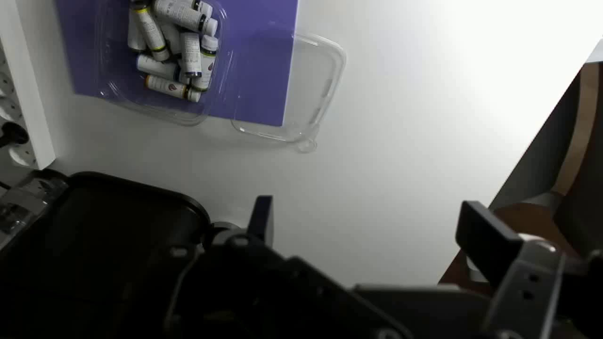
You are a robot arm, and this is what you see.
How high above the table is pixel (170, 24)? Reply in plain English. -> It's 2.8 centimeters up.
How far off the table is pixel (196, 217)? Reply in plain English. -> Its height is 2.0 centimeters.
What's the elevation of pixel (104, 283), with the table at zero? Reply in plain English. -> It's 20.4 centimeters up.
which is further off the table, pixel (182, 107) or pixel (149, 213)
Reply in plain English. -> Pixel (149, 213) is higher.
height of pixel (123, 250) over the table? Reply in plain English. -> Its height is 14.3 centimeters.
